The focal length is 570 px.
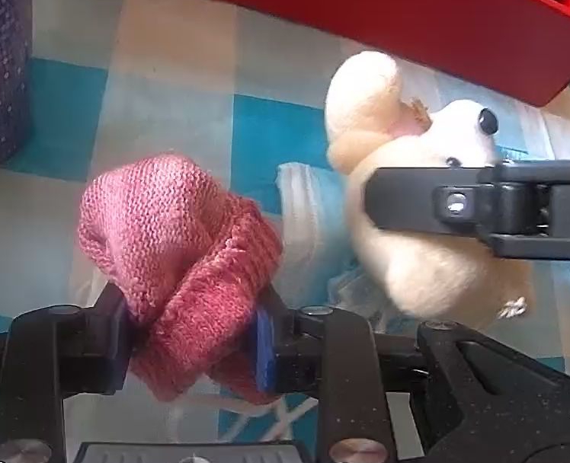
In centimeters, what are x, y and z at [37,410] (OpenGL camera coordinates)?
(-3.2, -2.5, -7.0)

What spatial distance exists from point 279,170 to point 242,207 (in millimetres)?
103

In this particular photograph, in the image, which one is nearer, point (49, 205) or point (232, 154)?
point (49, 205)

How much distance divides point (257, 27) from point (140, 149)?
0.093 m

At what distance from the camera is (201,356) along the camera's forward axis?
4.73 inches

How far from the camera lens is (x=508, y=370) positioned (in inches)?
3.46

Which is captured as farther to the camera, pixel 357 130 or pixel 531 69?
pixel 531 69

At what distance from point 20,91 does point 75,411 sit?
0.107m

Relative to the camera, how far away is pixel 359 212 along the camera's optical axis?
18.1 cm

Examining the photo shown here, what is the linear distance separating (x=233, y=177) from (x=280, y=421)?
97mm

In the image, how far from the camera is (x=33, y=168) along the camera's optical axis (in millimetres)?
196

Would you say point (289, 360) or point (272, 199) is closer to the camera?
point (289, 360)

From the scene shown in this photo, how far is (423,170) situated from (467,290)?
0.039m

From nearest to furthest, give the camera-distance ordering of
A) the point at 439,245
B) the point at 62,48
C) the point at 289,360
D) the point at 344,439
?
the point at 344,439, the point at 289,360, the point at 439,245, the point at 62,48

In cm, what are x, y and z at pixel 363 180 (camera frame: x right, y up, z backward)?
(2.5, 1.6, -18.1)

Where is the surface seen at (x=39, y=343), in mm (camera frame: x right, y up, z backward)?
(-40, -19, -87)

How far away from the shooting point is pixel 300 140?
0.244 m

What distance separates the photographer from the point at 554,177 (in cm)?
12.2

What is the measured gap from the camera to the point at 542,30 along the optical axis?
255 mm

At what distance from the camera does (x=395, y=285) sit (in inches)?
6.46

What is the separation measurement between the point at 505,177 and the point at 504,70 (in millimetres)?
180

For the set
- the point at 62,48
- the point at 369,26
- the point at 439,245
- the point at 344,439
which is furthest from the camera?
the point at 369,26

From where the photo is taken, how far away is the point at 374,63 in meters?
0.199
